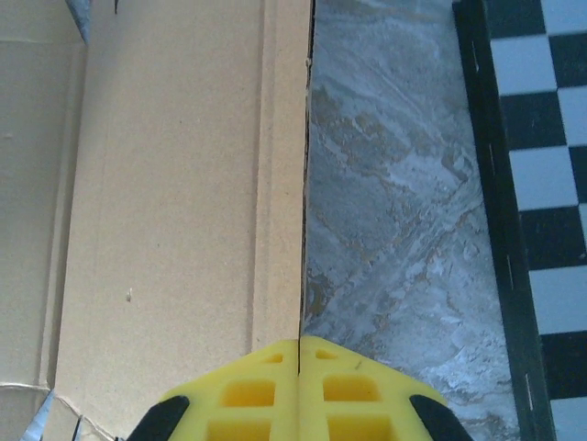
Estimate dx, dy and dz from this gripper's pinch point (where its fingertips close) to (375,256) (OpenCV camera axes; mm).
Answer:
(60, -8, 177)

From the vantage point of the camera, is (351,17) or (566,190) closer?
(566,190)

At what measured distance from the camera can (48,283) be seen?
261mm

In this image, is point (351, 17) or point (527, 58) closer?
point (527, 58)

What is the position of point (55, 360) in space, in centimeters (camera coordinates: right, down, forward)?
(-17.2, 10.1, 25.5)

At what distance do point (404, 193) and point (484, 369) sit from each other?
0.142 metres

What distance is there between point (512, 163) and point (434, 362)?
0.150 meters

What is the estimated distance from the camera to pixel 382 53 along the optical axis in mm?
288

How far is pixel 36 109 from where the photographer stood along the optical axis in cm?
27.3

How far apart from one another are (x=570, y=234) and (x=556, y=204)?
0.070 ft

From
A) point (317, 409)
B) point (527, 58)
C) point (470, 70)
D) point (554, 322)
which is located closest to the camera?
point (317, 409)

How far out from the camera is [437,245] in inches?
10.64

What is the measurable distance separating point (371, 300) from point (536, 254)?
112 mm

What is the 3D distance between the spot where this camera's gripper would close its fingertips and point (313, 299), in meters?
0.175

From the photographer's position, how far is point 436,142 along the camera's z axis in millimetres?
279

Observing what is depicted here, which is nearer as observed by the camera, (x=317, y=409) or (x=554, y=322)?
(x=317, y=409)

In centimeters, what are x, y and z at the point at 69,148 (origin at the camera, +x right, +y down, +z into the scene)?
(-17.3, -5.6, 27.2)

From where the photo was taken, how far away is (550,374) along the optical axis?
0.722 feet

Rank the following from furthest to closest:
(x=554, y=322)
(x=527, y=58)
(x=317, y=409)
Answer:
1. (x=527, y=58)
2. (x=554, y=322)
3. (x=317, y=409)

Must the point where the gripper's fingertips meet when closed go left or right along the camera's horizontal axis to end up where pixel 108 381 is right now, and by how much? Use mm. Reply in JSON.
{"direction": "left", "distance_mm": 119}

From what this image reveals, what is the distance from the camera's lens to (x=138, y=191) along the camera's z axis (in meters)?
0.231

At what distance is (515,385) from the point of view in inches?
9.94

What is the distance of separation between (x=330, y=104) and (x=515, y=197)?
0.149 metres

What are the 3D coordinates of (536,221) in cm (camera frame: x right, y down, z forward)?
(15.7, 0.1, 23.2)

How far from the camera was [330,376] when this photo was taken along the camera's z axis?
72 millimetres

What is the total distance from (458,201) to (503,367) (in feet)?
0.412

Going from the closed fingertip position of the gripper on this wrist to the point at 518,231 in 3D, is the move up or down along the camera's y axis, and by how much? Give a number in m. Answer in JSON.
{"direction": "up", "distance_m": 0.028}
